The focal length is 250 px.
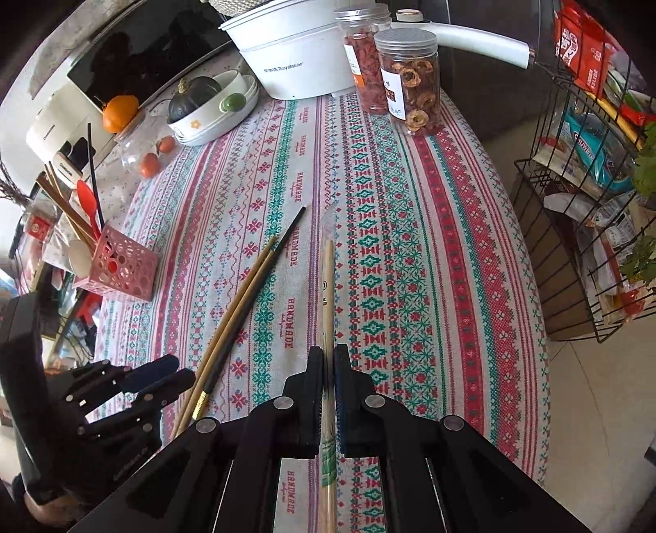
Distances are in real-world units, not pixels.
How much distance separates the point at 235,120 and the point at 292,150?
0.496ft

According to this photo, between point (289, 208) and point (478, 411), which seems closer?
point (478, 411)

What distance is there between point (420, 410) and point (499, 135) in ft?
2.572

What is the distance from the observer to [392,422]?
69 millimetres

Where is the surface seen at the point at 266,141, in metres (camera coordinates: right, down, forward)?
(-0.087, -0.201, 0.296)

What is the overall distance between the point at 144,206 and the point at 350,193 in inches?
14.85

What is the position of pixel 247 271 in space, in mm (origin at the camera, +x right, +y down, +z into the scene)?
(-79, -16, 233)

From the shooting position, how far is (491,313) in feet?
0.506

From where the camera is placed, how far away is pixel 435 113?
0.660 ft

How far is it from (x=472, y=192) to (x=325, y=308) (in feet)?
0.562

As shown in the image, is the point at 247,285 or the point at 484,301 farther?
the point at 247,285

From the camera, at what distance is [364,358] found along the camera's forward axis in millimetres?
176

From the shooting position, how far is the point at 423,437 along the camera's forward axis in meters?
0.066

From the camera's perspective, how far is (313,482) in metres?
0.150

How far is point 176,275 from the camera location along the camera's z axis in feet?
0.868

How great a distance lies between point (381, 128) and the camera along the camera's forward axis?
0.812ft

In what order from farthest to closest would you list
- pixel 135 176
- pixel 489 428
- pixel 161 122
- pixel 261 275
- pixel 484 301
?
pixel 135 176
pixel 161 122
pixel 261 275
pixel 484 301
pixel 489 428
